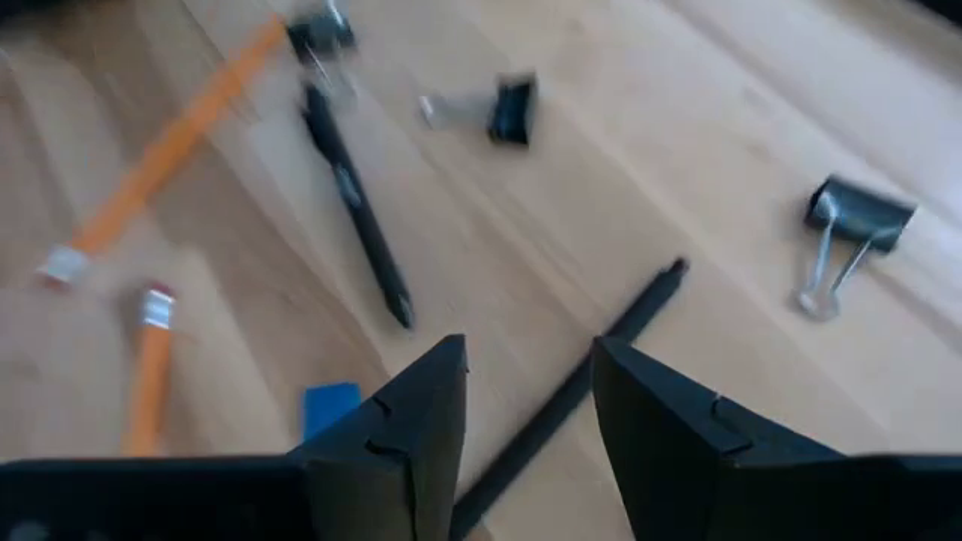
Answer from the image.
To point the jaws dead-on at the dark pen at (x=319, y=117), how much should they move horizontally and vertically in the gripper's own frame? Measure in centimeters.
left 9.5 cm, up 4.2 cm

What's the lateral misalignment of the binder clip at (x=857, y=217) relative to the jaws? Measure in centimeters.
right 13.9 cm

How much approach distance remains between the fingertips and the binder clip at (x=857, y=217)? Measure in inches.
3.8 in

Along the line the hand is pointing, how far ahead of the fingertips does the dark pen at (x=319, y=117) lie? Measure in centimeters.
15.6 cm

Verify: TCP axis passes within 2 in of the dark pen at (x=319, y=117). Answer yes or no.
no

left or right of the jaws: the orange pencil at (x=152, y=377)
left

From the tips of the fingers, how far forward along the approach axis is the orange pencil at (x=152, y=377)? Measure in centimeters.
7.3 cm

